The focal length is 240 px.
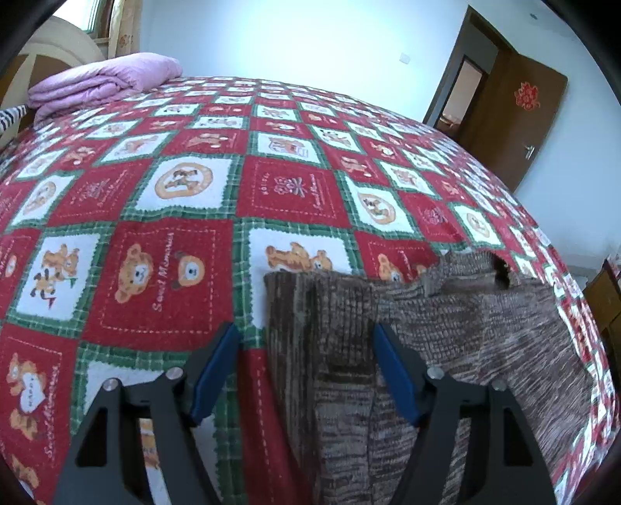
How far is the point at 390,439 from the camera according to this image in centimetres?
8.3

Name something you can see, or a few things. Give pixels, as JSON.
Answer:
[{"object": "red paper decoration", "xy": [526, 96]}, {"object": "brown wooden door", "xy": [517, 116]}, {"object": "folded lilac quilt", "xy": [105, 81]}, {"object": "light switch", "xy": [403, 58]}]

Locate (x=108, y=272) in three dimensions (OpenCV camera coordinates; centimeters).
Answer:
(-12.3, 0.5, 11.3)

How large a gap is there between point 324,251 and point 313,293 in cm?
5.9

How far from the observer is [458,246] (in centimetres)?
23.2

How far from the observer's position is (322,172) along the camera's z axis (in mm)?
242

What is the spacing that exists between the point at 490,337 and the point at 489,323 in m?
0.016

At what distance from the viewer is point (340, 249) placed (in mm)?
174

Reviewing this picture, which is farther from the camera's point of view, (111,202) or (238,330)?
(111,202)

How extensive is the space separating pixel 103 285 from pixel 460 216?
15.84 inches

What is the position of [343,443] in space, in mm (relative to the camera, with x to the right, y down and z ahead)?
(17, 76, 79)

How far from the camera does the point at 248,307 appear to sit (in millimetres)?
123

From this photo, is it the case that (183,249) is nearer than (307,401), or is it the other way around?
(307,401)

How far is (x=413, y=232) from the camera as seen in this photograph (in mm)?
225

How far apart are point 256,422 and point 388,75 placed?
223.1 centimetres

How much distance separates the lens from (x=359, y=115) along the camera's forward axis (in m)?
0.551

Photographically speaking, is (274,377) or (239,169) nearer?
(274,377)

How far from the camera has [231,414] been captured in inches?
3.43
